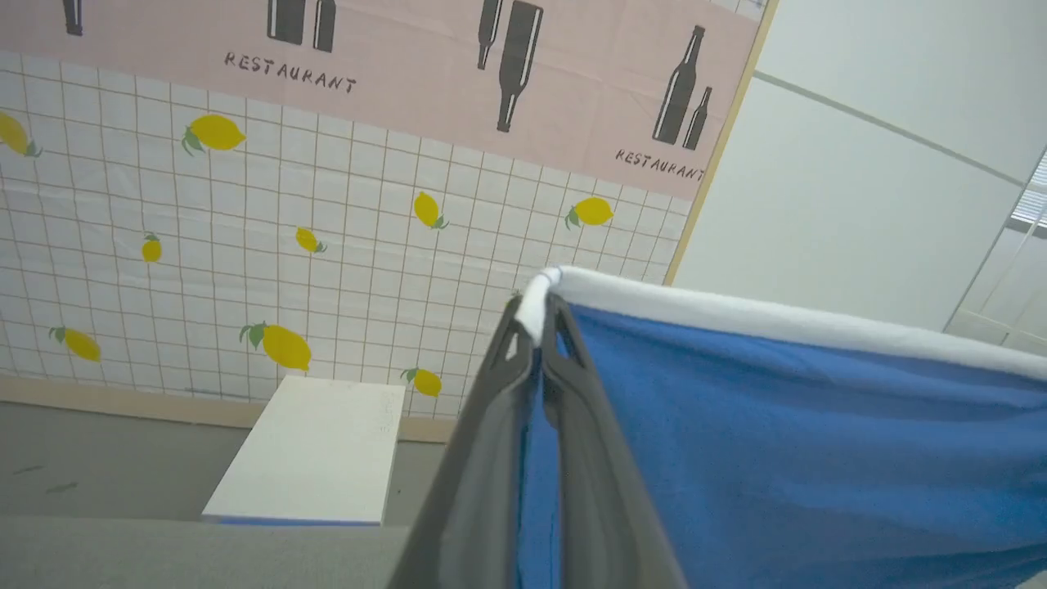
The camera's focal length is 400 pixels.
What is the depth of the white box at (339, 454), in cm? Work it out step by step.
Physical span ≈ 22.1 cm
Edge pixels: (241, 445), (392, 460)
Span in pixels = √((392 - 241)² + (460 - 445)²) = 152 px
Distance from the camera = focal length · physical span / span in pixels = 400 · 22.1 / 152 = 58.2 cm
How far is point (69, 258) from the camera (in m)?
0.589
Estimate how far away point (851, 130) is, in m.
0.925
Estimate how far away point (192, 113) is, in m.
0.542
